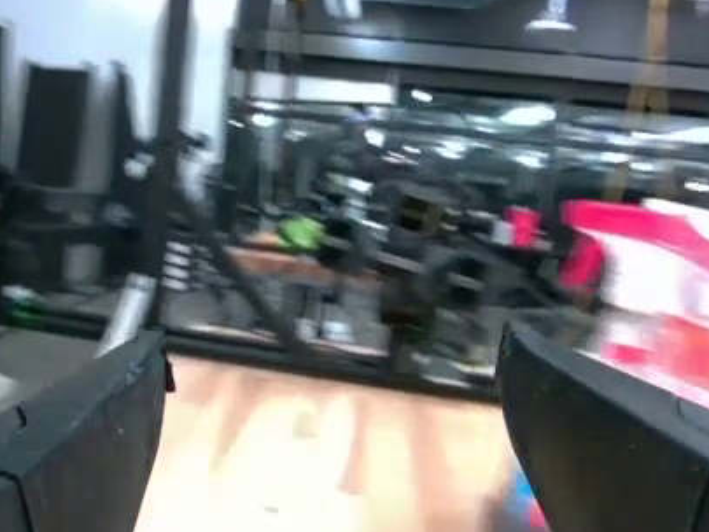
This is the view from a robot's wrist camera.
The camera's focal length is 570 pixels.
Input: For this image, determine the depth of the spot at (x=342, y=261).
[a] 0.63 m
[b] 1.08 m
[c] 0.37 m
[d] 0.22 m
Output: [a]
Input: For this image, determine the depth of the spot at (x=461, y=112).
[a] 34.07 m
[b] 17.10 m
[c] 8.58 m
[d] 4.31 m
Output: [d]
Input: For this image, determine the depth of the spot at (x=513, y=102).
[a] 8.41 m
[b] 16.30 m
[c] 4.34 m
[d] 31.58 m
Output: [c]
